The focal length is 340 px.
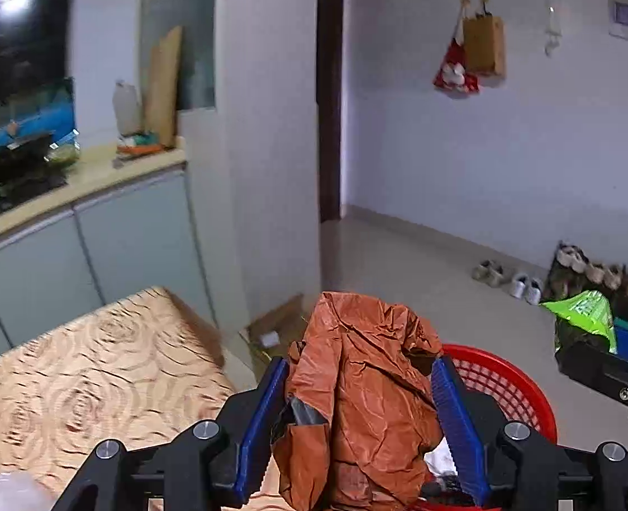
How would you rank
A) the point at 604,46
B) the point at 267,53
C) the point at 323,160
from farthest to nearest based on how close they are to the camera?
the point at 323,160, the point at 604,46, the point at 267,53

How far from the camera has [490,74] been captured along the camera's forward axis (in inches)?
55.22

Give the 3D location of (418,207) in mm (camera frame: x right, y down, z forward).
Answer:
(664, -311, 2123)

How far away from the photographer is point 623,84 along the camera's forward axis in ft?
3.12

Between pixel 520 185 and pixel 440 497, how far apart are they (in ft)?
5.63

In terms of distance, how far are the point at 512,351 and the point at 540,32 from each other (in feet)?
5.09

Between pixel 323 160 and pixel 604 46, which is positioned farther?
pixel 323 160

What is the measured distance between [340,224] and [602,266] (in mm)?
1694

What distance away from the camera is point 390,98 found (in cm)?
196.6

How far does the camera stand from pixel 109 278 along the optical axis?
0.94 m

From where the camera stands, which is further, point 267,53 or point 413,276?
point 413,276

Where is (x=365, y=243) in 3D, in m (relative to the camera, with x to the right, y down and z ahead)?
(0.317, -0.078, 2.131)

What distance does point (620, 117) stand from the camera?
3.372 feet

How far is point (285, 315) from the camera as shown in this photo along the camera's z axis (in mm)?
1148

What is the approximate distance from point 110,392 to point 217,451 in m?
0.32

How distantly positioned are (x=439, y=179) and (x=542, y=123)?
28.43 inches

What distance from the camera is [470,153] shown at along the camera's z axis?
1.73 metres

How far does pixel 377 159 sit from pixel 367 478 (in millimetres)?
2286

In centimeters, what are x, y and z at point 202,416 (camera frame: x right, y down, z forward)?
(-10.7, 14.5, 28.2)

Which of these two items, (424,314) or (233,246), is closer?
(233,246)

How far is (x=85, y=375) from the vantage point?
1.063 feet

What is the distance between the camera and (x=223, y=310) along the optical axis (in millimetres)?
1211

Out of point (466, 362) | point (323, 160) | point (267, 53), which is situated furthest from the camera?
point (323, 160)
